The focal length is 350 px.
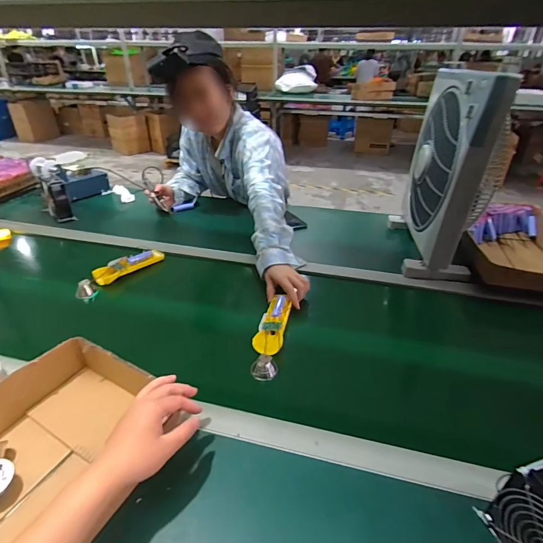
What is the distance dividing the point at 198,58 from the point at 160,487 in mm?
899

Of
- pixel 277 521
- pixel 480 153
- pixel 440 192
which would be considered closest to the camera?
pixel 277 521

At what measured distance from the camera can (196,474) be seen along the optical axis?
44.1 cm

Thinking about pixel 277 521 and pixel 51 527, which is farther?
pixel 277 521

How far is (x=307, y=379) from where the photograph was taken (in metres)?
1.11

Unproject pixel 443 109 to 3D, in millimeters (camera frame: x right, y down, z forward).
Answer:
(375, -352, 768)

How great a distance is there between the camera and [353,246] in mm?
1211

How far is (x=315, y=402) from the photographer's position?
1083mm

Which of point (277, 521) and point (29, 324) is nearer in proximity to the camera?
point (277, 521)

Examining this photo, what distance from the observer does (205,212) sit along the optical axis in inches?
46.97

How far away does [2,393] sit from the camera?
0.47m

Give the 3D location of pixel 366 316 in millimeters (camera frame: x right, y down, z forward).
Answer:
(371, 174, 1382)

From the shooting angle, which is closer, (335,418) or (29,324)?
(335,418)

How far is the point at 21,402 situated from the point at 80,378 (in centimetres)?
7.7

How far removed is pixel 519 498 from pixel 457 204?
51.5 cm

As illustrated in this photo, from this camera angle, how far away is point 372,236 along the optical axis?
1128 millimetres

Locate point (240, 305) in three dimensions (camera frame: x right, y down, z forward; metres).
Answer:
(-0.110, 0.118, 1.236)

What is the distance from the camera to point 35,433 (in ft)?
1.55

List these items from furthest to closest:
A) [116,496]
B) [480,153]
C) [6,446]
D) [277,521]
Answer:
[480,153]
[6,446]
[277,521]
[116,496]

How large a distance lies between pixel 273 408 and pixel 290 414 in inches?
2.55

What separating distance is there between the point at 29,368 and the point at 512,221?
1188 mm

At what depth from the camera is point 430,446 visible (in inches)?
32.88

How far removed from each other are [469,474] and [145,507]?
1.264ft
